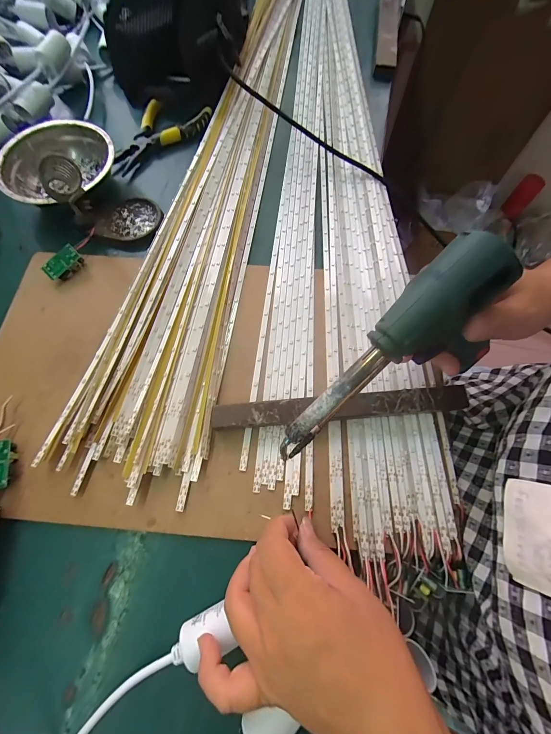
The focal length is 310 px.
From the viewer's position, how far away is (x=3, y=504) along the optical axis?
24.7 cm

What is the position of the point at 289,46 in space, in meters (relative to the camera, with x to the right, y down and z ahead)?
(0.021, -0.474, 0.452)

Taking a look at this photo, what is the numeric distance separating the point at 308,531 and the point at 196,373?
0.16 metres

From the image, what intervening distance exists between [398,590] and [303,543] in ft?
0.31

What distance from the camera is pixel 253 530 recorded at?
24.2 cm

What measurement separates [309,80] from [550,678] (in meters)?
0.62

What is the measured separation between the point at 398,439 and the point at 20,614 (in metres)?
0.32

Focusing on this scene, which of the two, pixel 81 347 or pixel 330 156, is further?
pixel 330 156

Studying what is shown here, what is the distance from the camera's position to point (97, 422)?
266 mm

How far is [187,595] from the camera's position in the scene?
0.23 meters

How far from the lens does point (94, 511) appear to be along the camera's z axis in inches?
9.77

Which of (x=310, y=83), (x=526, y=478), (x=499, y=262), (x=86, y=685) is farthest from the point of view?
(x=310, y=83)

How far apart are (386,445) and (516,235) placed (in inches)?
40.57

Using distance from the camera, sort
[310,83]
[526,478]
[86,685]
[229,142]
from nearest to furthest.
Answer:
[526,478] → [86,685] → [229,142] → [310,83]

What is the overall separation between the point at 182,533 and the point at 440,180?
4.383 feet

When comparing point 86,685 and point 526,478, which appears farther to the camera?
point 86,685

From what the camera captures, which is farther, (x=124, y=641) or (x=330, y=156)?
(x=330, y=156)

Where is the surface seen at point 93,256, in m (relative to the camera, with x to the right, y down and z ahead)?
(-0.202, -0.122, 0.339)

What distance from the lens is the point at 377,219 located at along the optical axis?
34.8cm

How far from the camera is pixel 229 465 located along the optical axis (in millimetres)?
261

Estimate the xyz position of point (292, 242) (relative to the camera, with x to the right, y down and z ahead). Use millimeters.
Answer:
(19, -140, 344)

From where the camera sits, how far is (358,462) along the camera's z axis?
25.9 cm

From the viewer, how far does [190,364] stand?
27.7 centimetres
